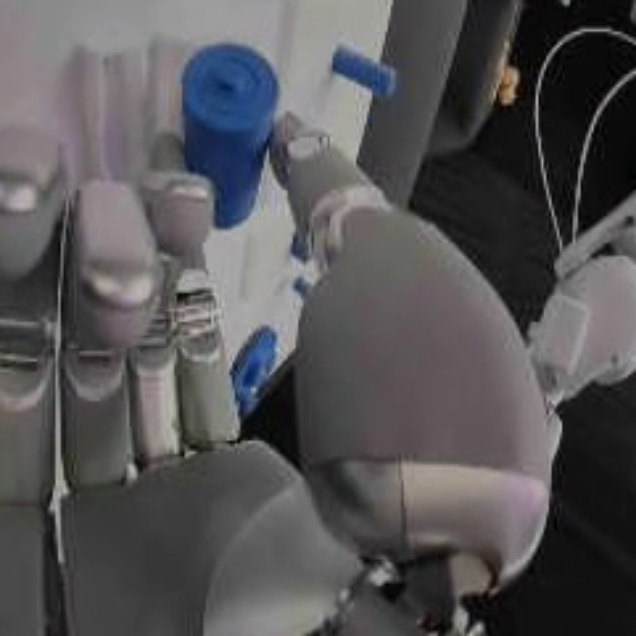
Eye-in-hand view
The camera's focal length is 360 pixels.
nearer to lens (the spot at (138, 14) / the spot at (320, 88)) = The spot at (138, 14).
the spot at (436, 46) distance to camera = 44 cm.
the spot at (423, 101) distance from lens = 50 cm.
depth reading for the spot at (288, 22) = 16 cm.
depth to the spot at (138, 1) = 9 cm.
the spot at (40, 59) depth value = 7 cm.
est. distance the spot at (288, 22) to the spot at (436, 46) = 39 cm.
